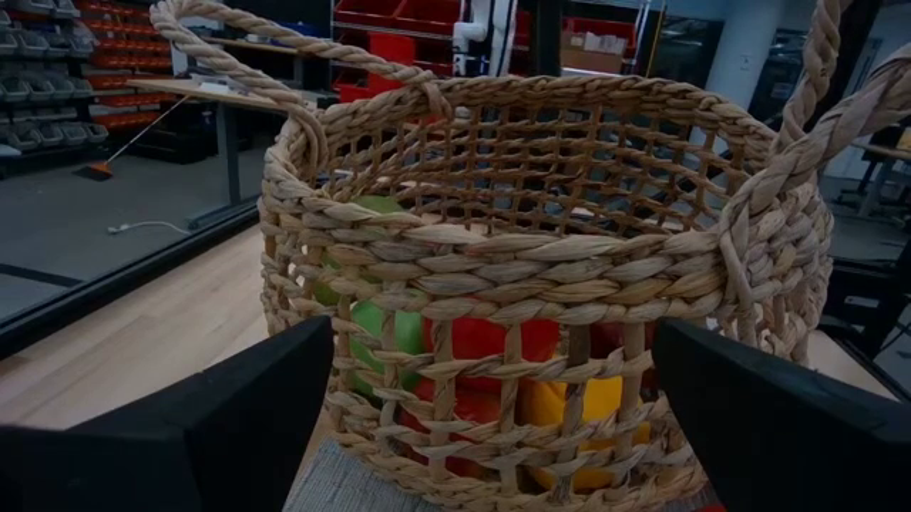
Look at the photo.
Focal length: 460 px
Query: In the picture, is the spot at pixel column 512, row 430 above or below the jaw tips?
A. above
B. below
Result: B. below
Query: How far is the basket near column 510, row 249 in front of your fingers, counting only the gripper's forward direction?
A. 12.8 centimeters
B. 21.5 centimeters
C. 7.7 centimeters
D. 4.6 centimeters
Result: D. 4.6 centimeters
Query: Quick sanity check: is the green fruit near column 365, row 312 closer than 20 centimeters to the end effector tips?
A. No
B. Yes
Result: B. Yes
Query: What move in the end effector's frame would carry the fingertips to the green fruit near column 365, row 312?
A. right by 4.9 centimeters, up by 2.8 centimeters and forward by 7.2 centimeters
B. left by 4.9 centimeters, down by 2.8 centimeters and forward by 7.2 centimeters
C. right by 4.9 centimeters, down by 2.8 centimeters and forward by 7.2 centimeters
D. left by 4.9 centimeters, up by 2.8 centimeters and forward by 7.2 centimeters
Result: B. left by 4.9 centimeters, down by 2.8 centimeters and forward by 7.2 centimeters
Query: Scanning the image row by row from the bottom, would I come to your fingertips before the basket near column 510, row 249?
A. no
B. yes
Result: B. yes
